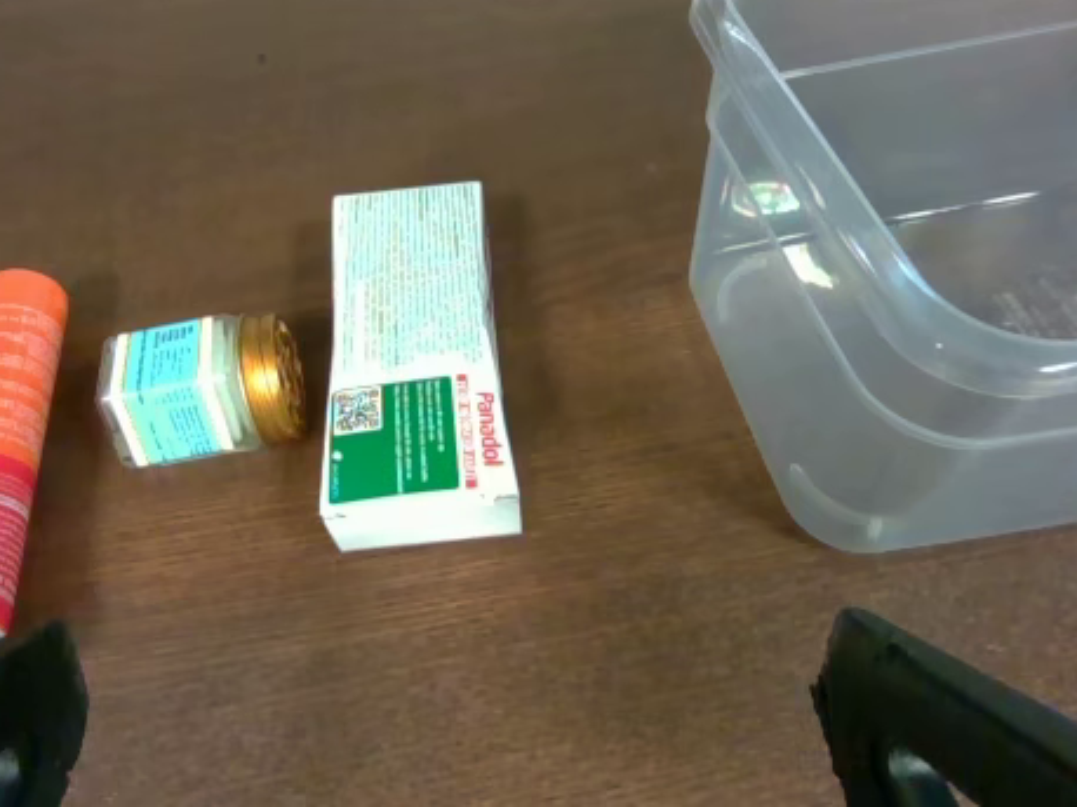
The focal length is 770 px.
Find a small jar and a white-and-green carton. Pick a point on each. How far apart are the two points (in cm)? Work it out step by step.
Small jar: pixel (203, 375), depth ≈ 21.2 cm
White-and-green carton: pixel (417, 485), depth ≈ 19.7 cm
Gap in the image plane ≈ 6.7 cm
Depth gap = 21.2 - 19.7 = 1.5 cm
Straight-line distance = √(gap in the image plane² + depth gap²) = √(6.7² + 1.5²) = 6.9 cm
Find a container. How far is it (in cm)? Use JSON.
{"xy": [951, 257], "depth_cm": 25.6}
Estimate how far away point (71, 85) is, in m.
0.37
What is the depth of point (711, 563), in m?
0.20
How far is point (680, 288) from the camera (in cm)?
26.1
